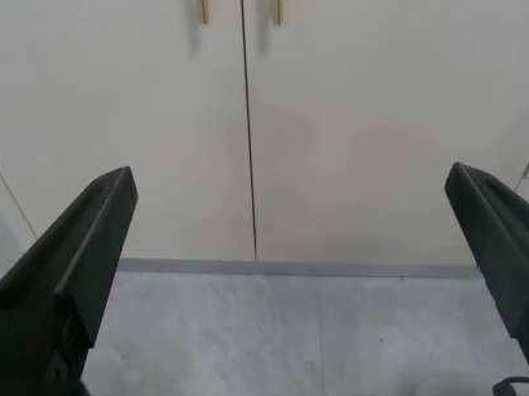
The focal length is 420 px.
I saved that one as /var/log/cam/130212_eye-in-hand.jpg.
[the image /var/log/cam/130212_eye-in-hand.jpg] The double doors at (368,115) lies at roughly 22.5 inches from the camera.
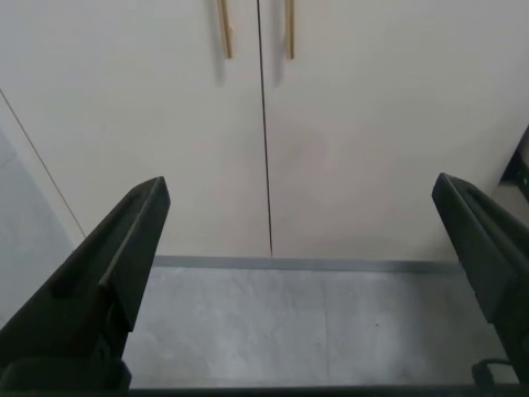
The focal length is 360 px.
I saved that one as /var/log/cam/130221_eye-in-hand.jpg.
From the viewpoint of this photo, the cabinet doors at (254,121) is 22.4 inches away.
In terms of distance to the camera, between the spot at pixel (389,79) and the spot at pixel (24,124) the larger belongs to the spot at pixel (24,124).
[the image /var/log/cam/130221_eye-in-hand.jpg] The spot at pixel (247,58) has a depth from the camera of 19.8 inches.
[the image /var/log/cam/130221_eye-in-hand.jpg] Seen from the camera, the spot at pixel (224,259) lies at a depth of 34.9 inches.
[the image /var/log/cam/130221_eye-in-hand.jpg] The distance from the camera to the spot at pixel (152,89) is 21.4 inches.
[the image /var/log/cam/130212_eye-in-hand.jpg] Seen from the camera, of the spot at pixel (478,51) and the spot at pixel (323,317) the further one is the spot at pixel (323,317).
